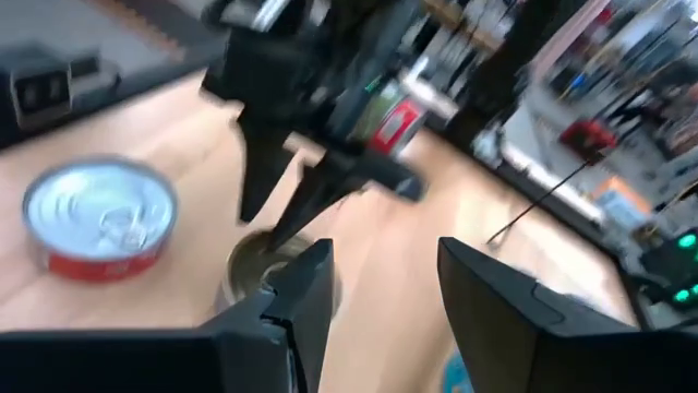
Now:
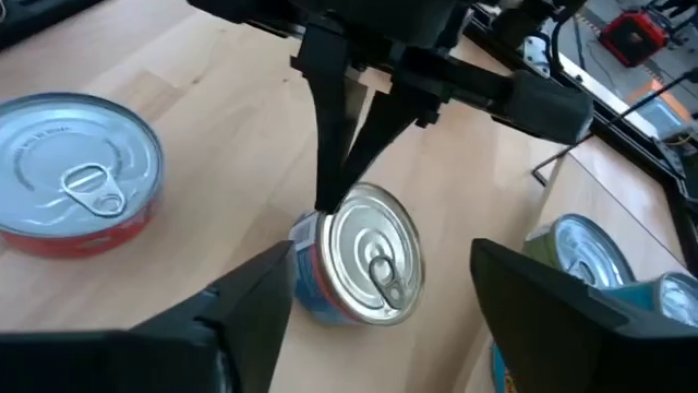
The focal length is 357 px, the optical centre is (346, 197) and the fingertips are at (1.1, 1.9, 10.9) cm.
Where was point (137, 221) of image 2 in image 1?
[151, 255]
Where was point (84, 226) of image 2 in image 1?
[112, 254]
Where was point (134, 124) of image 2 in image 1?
[158, 183]
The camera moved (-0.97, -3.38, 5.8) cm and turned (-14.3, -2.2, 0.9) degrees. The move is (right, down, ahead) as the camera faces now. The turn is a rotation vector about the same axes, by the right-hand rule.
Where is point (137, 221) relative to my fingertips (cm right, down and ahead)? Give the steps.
In image 1: (151, 255)
Lens distortion: small
With the camera's turn undone = (151, 255) rotated by (14.3, 2.2, -0.9) degrees = (171, 168)
Parallax in y = 168 - 221 = -53 px
Pixels from centre = 168 - 197 = -29 px
Depth = (focal length * move down - pixels from centre * move ahead) / parallax = (357 * (-3.38) - (-29) * 5.8) / (-53) = (-1206.66 - (-168.2)) / (-53) = -1038.46 / (-53) = 19.6 cm
Right of the camera = (x - centre x) * depth / focal length = (137 - 346) * 19.6 / 357 = -11.5 cm
Down from the camera = (y - centre y) * depth / focal length = (221 - 197) * 19.6 / 357 = 1.3 cm
From the fingertips = (right, down, depth) - fingertips = (-11.5, 1.3, 19.6) - (1.1, 1.9, 10.9) = (-12.6, -0.6, 8.7) cm
Between the fingers? no
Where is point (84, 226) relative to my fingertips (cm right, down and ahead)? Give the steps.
In image 1: (112, 254)
Lens distortion: small
With the camera's turn undone = (112, 254) rotated by (14.3, 2.2, -0.9) degrees = (133, 167)
Parallax in y = 167 - 226 = -59 px
Pixels from centre = 167 - 197 = -30 px
Depth = (focal length * move down - pixels from centre * move ahead) / parallax = (357 * (-3.38) - (-30) * 5.8) / (-59) = (-1206.66 - (-174)) / (-59) = -1032.66 / (-59) = 17.5 cm
Right of the camera ≈ -13.0 cm
Down from the camera ≈ 1.5 cm
From the fingertips = (right, down, depth) - fingertips = (-13.0, 1.5, 17.5) - (1.1, 1.9, 10.9) = (-14.1, -0.4, 6.6) cm
Between the fingers? no
